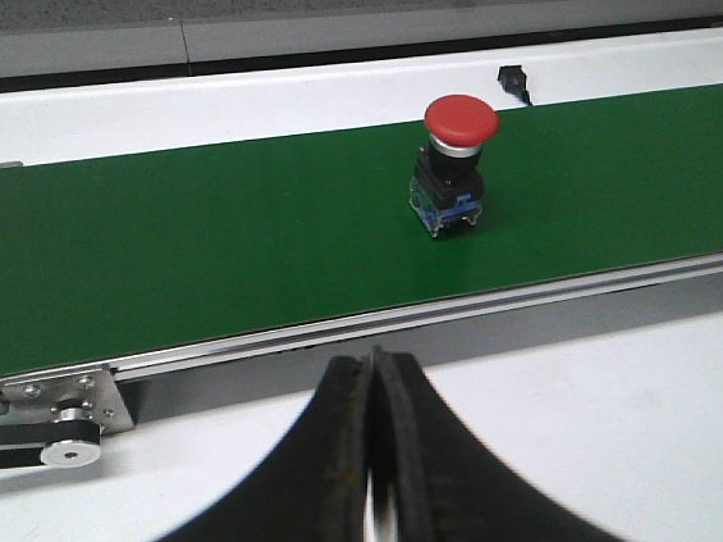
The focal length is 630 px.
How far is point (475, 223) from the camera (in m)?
0.370
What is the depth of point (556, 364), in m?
0.397
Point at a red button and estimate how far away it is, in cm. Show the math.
Pixel: (462, 121)
Edge pixels: (425, 121), (498, 121)
Apparent span = 498 - 425 = 73 px
Actual span ≈ 3.6 cm
Depth = focal length * actual span / apparent span = 630 * 3.6 / 73 = 31.1 cm
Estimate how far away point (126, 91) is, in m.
0.552
